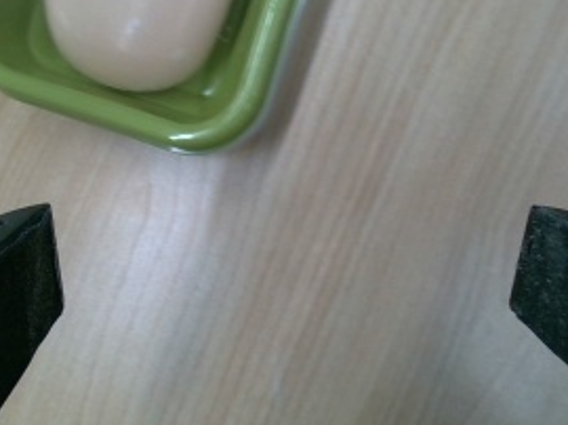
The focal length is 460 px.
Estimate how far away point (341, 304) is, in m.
0.160
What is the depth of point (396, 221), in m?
0.155
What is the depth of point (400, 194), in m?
0.154
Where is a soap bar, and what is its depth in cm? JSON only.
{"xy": [137, 11], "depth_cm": 12.7}
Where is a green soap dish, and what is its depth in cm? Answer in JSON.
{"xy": [190, 118], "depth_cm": 13.1}
